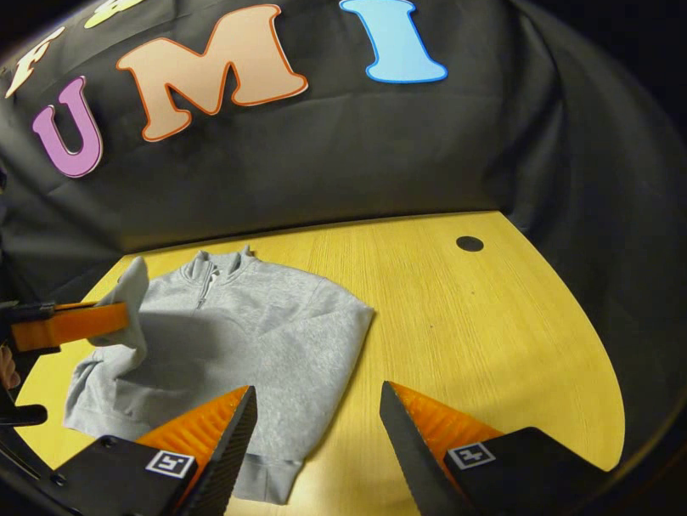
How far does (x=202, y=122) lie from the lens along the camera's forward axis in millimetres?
448

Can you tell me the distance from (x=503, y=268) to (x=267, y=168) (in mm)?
516

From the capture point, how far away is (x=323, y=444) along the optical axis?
21.8 centimetres

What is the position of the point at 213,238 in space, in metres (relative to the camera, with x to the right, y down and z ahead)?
(-0.336, -0.062, 0.651)

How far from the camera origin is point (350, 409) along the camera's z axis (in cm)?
25.5

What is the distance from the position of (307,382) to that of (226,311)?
0.228 meters

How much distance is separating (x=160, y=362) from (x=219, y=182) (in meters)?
0.439

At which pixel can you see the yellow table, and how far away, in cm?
[491,346], 30.2 cm

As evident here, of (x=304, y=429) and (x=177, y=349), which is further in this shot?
(x=177, y=349)

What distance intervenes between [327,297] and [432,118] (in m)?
0.461

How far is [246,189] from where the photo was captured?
0.563 m

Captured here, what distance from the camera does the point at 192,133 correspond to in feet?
1.508

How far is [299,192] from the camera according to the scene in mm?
576

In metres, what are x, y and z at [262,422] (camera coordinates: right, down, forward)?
(-0.076, 0.184, 0.216)

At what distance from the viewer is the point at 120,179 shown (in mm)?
489

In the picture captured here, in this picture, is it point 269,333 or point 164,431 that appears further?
point 269,333

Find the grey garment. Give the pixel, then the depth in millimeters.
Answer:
(270, 337), 319 millimeters

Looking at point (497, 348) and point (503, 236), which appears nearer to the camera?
point (497, 348)

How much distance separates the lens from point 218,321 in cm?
39.6
